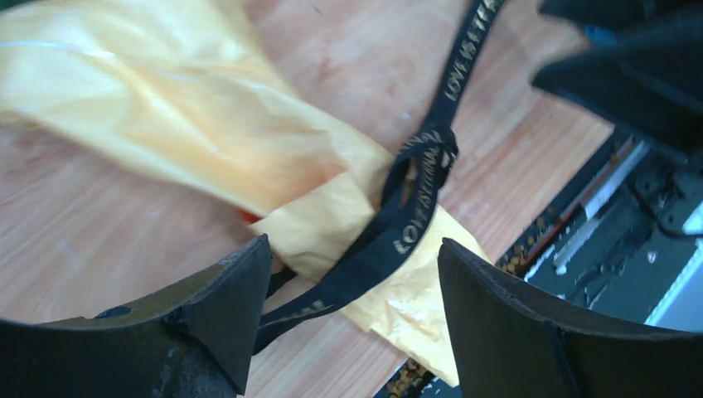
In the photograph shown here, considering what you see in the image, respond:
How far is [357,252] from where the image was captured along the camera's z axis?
0.637 feet

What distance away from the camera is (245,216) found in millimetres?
194

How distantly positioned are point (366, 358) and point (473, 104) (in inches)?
8.52

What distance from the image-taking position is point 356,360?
0.851ft

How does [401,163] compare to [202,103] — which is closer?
[202,103]

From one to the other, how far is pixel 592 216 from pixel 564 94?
0.191 m

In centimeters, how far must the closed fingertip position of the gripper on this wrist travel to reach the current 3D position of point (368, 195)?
6.1

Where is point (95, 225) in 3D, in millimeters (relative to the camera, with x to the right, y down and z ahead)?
(-165, 15, 223)

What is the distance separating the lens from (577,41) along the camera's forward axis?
32.4cm

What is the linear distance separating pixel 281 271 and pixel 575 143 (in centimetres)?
27.6

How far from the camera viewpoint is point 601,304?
0.311 m

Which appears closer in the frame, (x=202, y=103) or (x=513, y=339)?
(x=513, y=339)

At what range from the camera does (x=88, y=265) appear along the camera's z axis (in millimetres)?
221

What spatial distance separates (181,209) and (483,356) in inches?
8.21

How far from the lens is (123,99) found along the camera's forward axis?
0.170 meters

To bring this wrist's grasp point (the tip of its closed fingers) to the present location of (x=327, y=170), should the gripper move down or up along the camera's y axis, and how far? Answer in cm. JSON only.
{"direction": "up", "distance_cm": 3.5}

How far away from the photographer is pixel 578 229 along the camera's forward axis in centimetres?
31.5

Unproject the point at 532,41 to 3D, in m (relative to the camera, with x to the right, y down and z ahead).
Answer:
(0.154, -0.141, 0.312)

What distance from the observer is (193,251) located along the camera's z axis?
237 millimetres

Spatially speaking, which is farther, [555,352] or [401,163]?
[401,163]

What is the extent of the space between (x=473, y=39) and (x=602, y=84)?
15.3 cm

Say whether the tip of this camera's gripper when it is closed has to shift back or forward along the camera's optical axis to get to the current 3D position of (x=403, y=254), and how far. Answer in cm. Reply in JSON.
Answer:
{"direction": "forward", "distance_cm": 4.8}

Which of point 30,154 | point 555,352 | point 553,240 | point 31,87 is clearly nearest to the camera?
point 555,352

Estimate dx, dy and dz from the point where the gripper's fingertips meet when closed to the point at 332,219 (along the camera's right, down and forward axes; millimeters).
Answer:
(-12, -8, 43)

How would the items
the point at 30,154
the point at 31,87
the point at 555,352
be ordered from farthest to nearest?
the point at 30,154 → the point at 31,87 → the point at 555,352

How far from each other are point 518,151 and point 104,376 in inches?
12.28

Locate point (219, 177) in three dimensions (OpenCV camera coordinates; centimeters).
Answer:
(-7.3, -1.3, 18.8)
